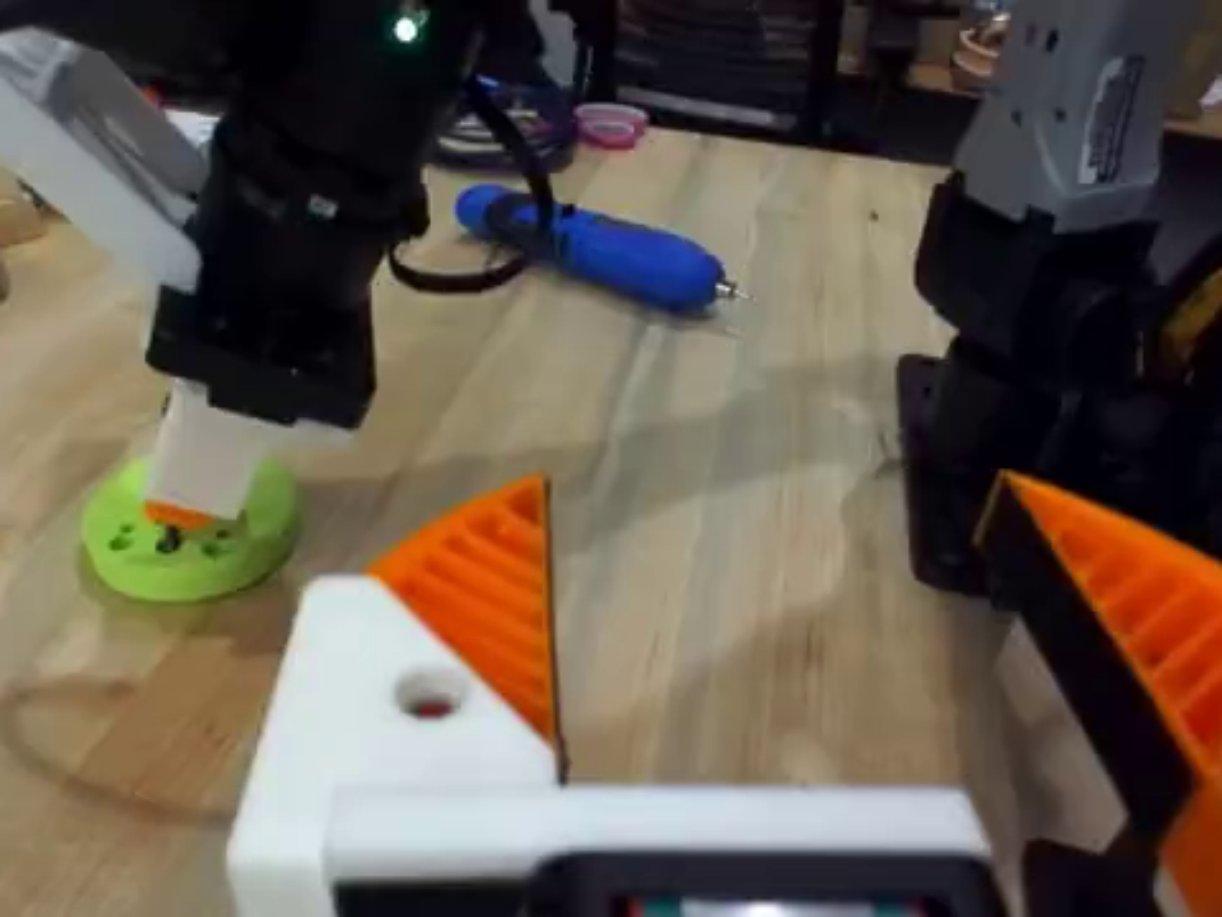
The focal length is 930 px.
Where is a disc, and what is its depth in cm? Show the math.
Location: (184, 546)
Opposite edges: (80, 528), (296, 528)
Size in the image = 296 - 80 = 216 px
Actual size ≈ 8.7 cm
Depth = focal length × actual size / size in the image = 930 × 8.7 / 216 = 37.5 cm
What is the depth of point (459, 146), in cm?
80.7
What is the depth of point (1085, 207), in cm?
35.6
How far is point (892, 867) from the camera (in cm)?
9.9
